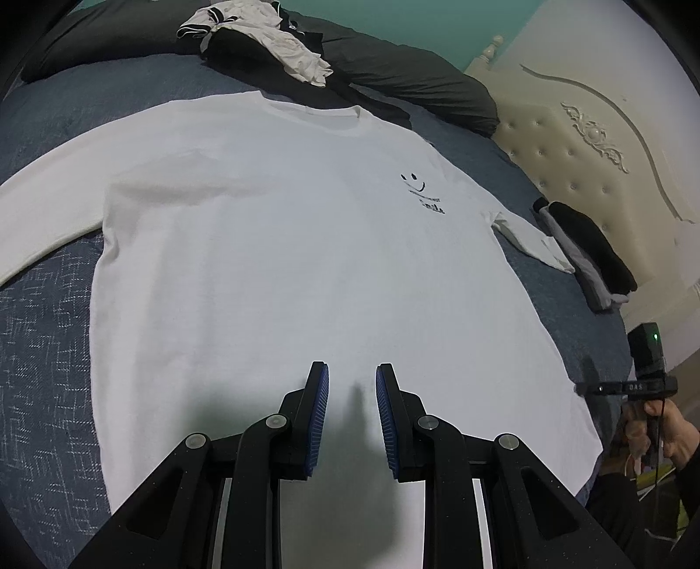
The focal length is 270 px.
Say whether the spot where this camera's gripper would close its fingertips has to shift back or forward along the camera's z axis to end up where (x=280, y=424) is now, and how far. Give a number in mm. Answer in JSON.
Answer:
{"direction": "back", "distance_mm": 57}

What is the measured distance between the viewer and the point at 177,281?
5.26 inches

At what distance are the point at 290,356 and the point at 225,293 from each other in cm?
5.2

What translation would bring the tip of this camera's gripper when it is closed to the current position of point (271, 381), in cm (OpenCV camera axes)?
(-4.0, 0.8, 0.2)

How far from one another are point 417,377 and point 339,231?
0.13 meters

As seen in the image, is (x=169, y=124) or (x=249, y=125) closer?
(x=169, y=124)

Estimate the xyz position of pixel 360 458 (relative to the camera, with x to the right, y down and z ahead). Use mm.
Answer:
(6, 86, 129)

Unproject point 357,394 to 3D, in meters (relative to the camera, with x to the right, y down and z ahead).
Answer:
(0.005, 0.055, 0.149)

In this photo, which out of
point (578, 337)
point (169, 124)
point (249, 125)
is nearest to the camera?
point (169, 124)

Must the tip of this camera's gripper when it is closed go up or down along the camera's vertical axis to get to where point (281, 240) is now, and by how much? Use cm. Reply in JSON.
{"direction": "up", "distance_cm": 7.6}

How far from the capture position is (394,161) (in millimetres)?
352

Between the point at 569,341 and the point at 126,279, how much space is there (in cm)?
53.3

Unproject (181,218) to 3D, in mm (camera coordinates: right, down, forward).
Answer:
(-113, -54, 152)

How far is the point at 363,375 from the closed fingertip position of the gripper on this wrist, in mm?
31

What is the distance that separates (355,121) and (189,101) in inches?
10.33

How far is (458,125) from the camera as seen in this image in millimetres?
802

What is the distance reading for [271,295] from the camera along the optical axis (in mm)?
159

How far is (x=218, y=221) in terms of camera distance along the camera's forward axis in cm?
16.6

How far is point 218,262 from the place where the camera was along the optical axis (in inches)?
6.00

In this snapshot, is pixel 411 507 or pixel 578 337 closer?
pixel 411 507

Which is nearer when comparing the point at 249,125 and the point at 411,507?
the point at 411,507

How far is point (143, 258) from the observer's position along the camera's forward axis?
12.8 centimetres

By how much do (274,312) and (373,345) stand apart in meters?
0.07

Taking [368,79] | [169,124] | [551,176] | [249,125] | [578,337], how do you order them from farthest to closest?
[551,176] > [368,79] > [578,337] > [249,125] > [169,124]

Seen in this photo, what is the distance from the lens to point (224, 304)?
0.14 m

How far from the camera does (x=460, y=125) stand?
0.81 m
